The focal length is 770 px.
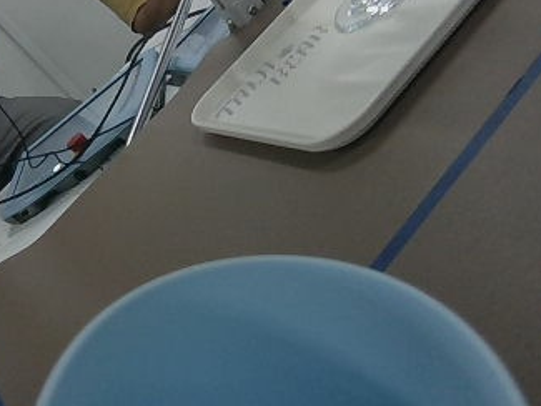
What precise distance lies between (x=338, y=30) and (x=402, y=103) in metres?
0.149

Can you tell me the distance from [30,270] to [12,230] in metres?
0.512

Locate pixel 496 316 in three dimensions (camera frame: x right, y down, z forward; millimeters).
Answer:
(82, 41, 293)

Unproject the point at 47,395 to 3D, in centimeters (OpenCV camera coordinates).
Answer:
(-5.2, 4.4, 18.1)

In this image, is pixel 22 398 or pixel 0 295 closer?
pixel 22 398

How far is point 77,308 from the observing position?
0.528 m

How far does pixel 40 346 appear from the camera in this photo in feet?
1.716

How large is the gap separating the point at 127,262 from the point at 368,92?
0.199 m

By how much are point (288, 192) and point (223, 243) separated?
4.9cm

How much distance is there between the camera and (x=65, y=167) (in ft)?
3.416

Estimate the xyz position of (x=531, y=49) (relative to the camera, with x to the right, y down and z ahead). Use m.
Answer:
(0.132, -0.078, 0.397)

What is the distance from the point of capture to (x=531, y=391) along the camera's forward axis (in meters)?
0.263

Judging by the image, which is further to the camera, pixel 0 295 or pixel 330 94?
pixel 0 295

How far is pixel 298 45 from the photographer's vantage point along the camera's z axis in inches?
23.65

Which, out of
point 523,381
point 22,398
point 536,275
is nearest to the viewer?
point 523,381

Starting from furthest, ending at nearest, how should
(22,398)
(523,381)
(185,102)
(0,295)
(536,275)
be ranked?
(185,102)
(0,295)
(22,398)
(536,275)
(523,381)

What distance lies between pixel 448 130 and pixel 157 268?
204 millimetres

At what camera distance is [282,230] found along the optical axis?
42.8cm

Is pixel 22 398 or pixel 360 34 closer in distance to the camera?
pixel 22 398

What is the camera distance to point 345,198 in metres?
0.410

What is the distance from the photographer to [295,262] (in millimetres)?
202

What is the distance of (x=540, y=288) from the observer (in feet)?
0.947

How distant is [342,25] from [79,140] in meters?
0.575
